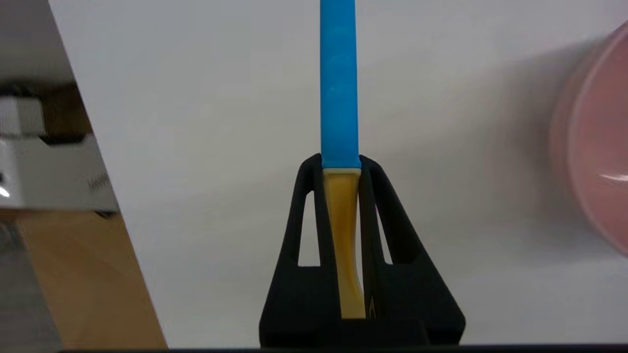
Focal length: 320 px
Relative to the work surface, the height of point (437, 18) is 0.0cm.
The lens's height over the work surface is 25.2cm.
